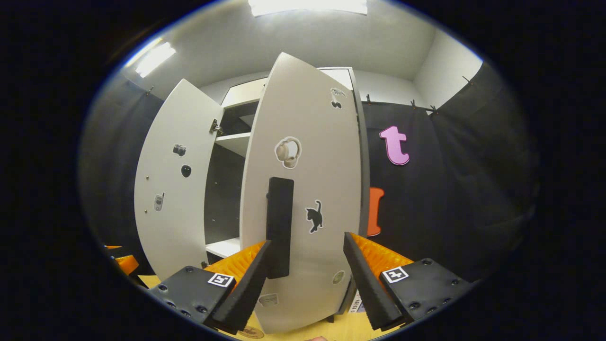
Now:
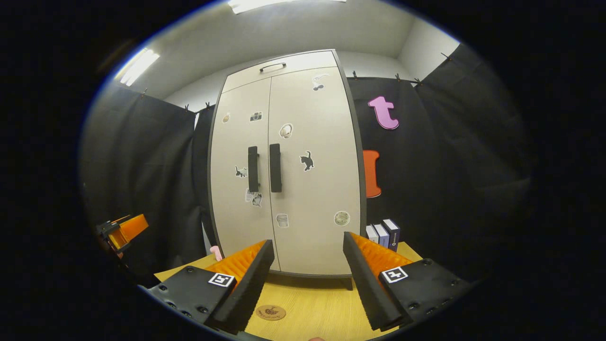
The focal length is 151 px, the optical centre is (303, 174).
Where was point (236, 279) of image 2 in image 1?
on the gripper
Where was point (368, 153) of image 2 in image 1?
[373, 190]
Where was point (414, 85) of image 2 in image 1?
[429, 113]
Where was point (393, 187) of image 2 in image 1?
[393, 227]
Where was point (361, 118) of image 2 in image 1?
[371, 149]
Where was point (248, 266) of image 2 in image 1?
on the gripper
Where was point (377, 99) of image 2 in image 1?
[389, 129]
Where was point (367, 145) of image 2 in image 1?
[373, 182]
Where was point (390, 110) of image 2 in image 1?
[402, 142]
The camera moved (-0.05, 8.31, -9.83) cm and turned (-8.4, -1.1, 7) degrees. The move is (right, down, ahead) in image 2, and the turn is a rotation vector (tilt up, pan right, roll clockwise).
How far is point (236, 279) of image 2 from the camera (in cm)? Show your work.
Same point in image 1: it moves with the camera, so can't triangulate
Estimated depth ~ 6.8 cm
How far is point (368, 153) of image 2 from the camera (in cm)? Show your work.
Same point in image 1: (373, 190)
Lens distortion: small
With the camera's turn undone = (373, 190) rotated by (8.4, 1.1, -7) degrees = (377, 159)
Parallax in x = 377 - 368 = 9 px, too small to triangulate
Estimated depth ~ 84.7 cm
